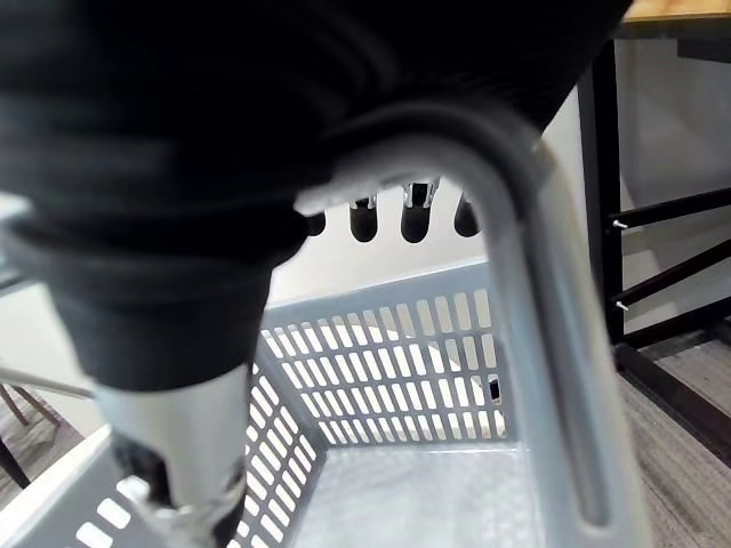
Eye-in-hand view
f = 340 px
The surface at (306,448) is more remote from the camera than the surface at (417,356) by 5.6 centimetres.
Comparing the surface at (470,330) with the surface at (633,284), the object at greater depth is the surface at (633,284).
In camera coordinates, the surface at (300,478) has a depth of 34.3 centimetres.
